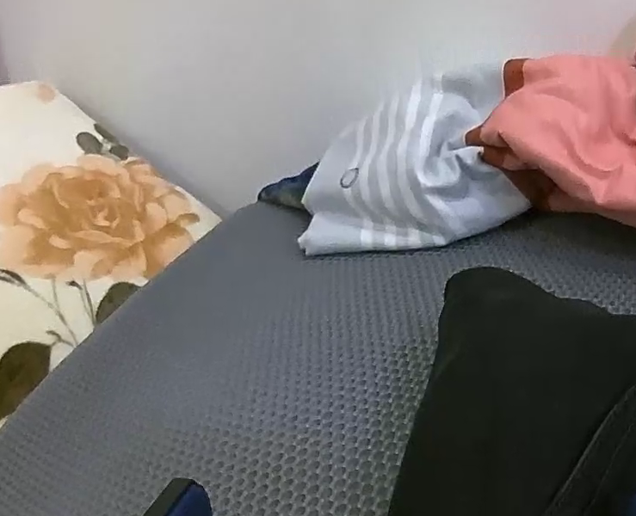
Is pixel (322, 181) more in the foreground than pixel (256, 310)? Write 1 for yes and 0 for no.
0

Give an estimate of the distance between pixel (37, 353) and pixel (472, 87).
327 mm

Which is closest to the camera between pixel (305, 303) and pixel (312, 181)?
Pixel (305, 303)

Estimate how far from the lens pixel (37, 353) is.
301 mm

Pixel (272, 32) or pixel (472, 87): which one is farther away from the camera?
Pixel (272, 32)

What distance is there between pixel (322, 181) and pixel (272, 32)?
192 mm

